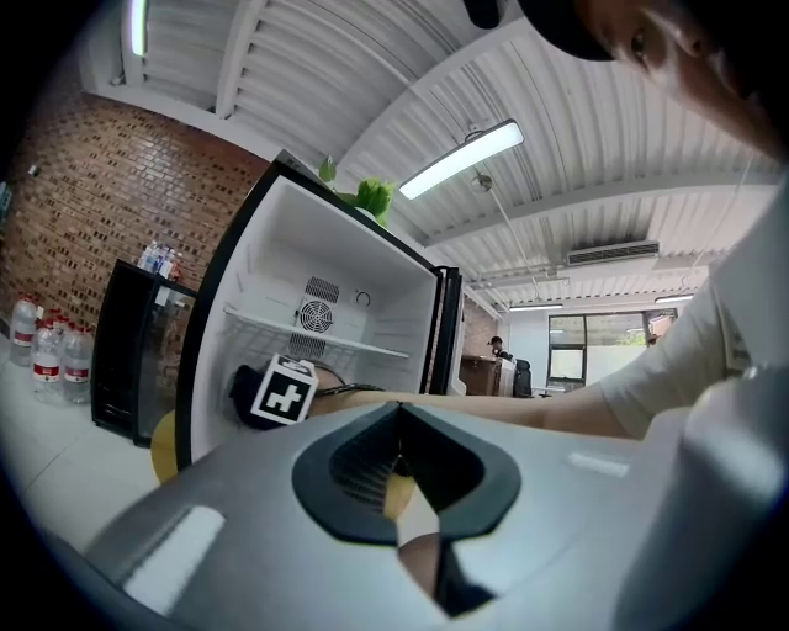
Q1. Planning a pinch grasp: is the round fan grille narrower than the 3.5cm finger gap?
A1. no

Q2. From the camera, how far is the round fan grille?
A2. Roughly 43cm.

